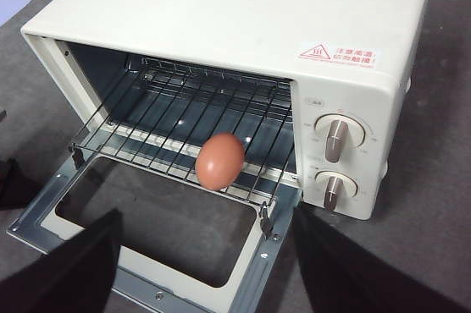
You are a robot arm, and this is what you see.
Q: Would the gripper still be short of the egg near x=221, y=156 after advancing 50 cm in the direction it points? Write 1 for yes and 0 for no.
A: 0
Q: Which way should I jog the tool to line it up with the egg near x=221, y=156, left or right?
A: Right.
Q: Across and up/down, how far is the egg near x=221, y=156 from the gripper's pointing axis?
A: 1.4 cm to the right, 8.6 cm down.
